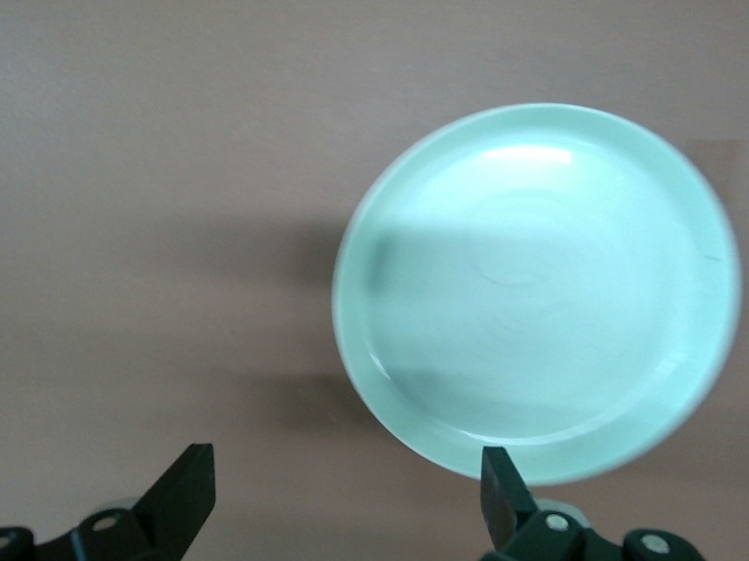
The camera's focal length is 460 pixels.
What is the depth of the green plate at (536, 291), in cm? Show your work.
True span ≈ 18.9 cm
Edges: (536, 104), (536, 483)
Span in the image = 483 - 104 = 379 px
Distance from the camera = focal length * true span / span in the image = 460 * 18.9 / 379 = 22.9 cm
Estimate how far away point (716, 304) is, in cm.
21.3
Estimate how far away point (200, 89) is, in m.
0.220
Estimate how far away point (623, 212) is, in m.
0.215
